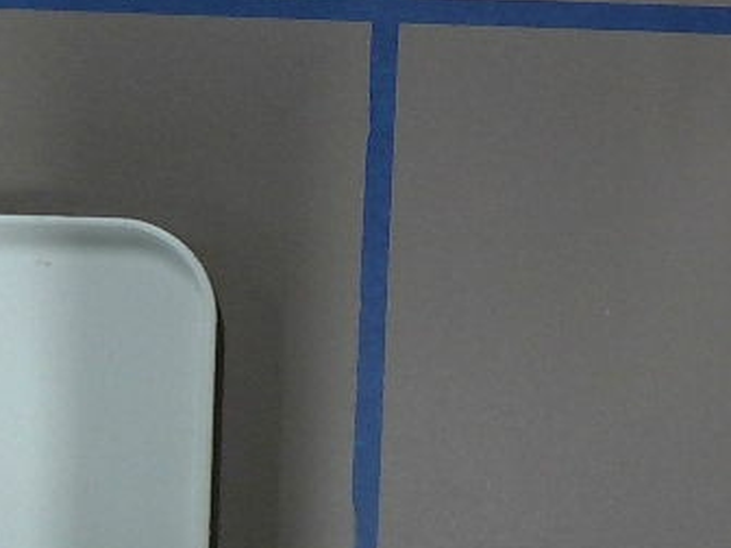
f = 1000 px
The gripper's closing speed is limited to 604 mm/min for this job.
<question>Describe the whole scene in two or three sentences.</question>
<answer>A plain grey-brown surface is divided by strips of blue tape that meet in a T shape near the top. A pale, shallow tray with a rounded corner is partly visible at the lower left, and it looks empty in the part that shows. The area to the right of the vertical strip is bare.</answer>
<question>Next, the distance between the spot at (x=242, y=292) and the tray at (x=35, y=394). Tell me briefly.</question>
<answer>It's about 8.4 cm.</answer>
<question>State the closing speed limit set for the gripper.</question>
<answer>The gripper's closing speed is limited to 604 mm/min.</answer>
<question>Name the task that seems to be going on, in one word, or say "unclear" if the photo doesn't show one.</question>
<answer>Unclear</answer>
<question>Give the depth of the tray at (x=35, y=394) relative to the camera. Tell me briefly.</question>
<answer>Its depth is about 38.8 cm.</answer>
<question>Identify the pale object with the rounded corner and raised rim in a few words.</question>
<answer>A shallow white tray</answer>
